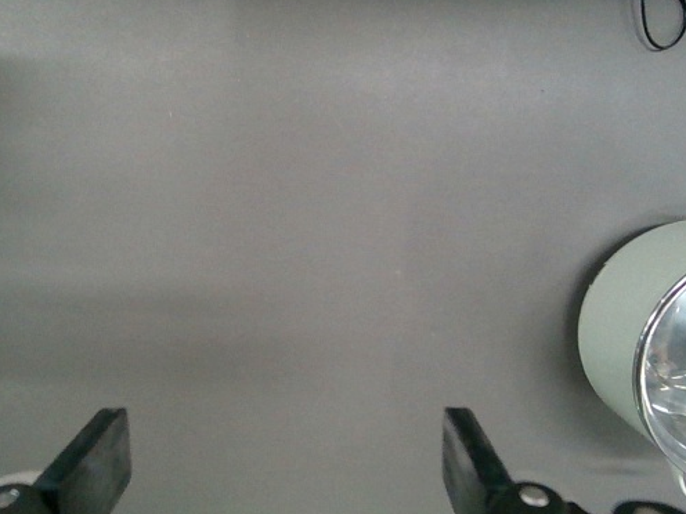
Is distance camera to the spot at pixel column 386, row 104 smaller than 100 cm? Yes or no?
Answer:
Yes.
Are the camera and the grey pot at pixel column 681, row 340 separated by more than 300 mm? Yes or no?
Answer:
Yes.
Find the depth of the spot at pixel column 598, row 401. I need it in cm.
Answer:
It's about 66.2 cm away.
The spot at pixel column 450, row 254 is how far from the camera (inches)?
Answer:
Roughly 24.3 in.
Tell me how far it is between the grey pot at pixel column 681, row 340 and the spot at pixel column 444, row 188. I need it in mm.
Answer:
approx 301 mm
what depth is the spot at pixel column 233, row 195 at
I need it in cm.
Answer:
Its depth is about 59.1 cm.
